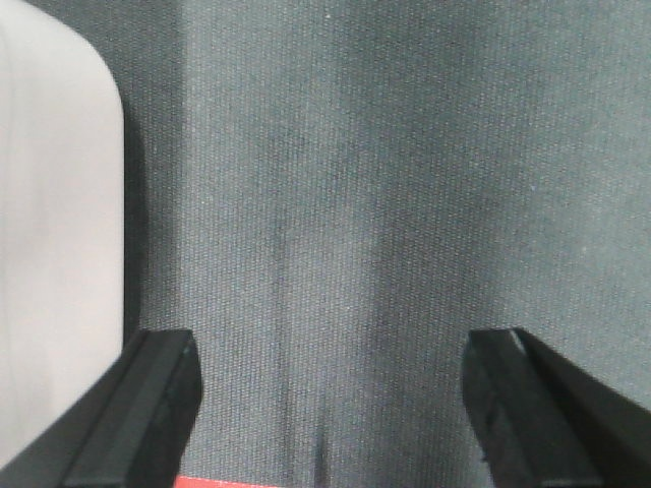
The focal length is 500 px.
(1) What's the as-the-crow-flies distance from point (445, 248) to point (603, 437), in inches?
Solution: 6.5 inches
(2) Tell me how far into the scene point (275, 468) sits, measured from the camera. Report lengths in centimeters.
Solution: 25.9 centimeters
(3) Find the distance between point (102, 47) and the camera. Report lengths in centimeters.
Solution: 23.9 centimeters
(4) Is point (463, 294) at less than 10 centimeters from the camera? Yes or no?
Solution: No
